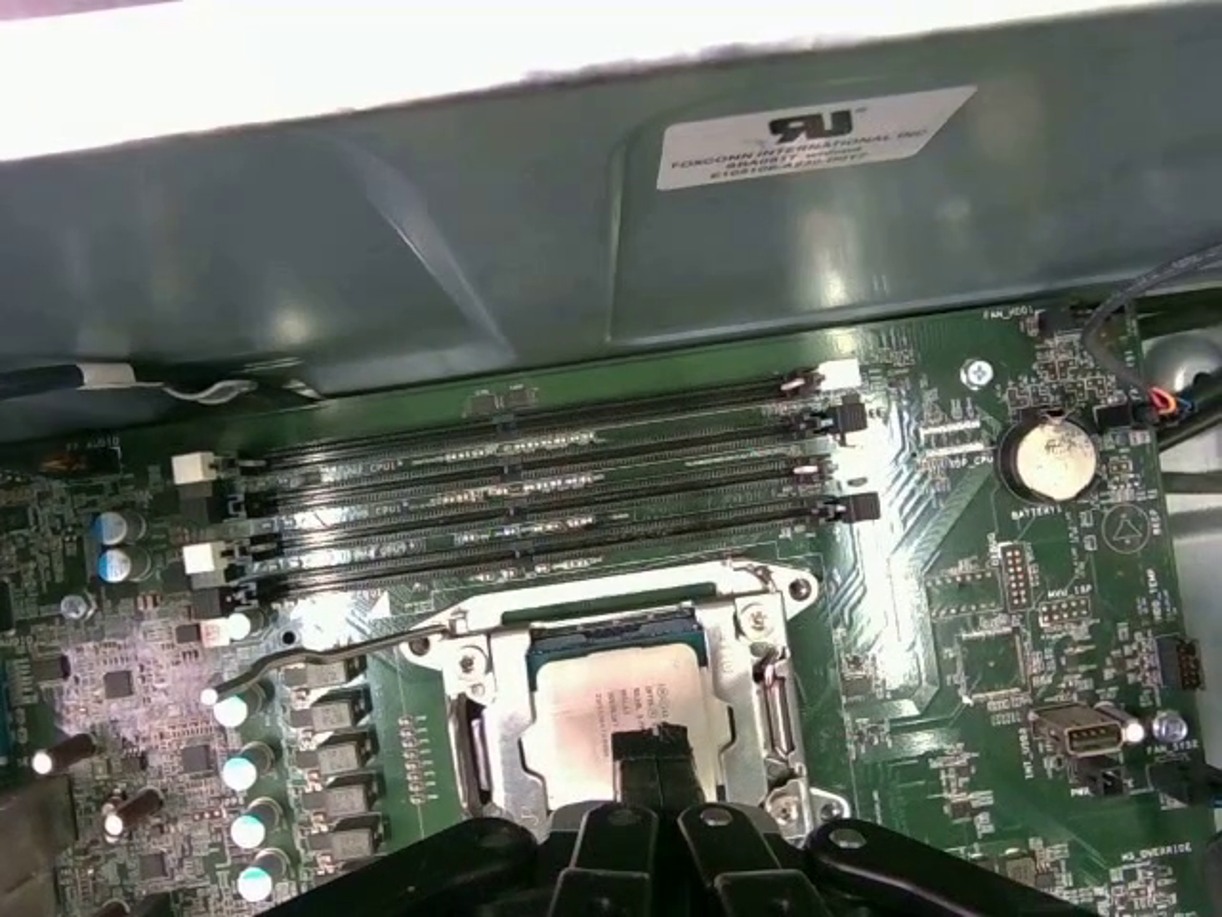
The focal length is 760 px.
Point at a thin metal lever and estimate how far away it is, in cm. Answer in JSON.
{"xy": [287, 660], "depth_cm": 18.4}
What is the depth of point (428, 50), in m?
0.06
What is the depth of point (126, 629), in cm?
18.4
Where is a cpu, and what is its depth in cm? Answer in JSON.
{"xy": [596, 703], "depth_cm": 17.8}
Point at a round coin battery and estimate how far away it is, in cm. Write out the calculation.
Location: (1047, 455)
Endpoints: (995, 456), (1100, 456)
Apparent size = 1100 - 995 = 105 px
Physical size ≈ 2.4 cm
Distance = focal length × physical size / apparent size = 760 × 2.4 / 105 = 17.4 cm
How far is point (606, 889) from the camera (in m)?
0.09
